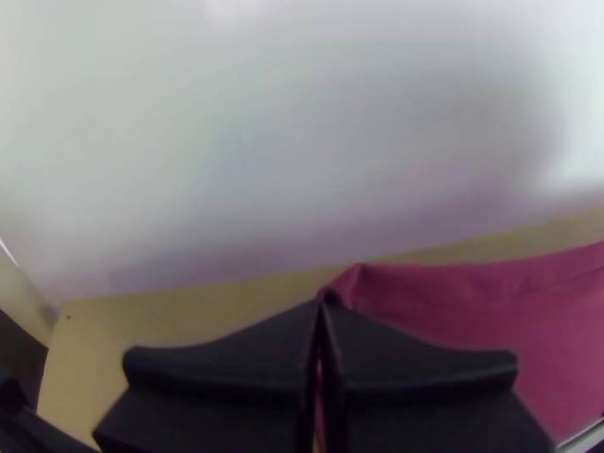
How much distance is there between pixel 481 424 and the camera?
3.0 centimetres

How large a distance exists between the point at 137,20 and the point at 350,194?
0.994ft

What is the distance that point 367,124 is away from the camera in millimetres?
281

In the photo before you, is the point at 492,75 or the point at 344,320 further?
the point at 492,75

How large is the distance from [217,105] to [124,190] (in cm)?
16.5

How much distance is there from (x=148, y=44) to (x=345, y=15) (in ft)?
0.595

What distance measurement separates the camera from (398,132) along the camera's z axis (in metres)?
0.288

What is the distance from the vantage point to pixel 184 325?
228mm

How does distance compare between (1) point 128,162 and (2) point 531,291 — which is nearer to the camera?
(2) point 531,291

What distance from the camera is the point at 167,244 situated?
1.233ft

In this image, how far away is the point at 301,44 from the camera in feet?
0.726

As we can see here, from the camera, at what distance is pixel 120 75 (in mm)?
217

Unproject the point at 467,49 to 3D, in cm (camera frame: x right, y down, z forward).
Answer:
(16.6, -18.4, 21.9)

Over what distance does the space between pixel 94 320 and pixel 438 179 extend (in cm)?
44.0

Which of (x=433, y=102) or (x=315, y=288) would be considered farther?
(x=433, y=102)

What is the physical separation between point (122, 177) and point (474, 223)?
1.618 ft

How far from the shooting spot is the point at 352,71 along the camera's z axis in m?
0.242

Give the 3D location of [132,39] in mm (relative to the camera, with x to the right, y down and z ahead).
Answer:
(-161, -175, 194)

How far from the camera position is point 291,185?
32.8 cm

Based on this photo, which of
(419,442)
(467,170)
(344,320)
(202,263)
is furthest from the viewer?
(202,263)

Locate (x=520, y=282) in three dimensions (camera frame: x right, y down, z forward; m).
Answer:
(0.169, 0.043, 0.175)

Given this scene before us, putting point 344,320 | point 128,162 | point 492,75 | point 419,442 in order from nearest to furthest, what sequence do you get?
point 419,442
point 344,320
point 492,75
point 128,162

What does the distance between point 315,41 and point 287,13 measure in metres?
0.038
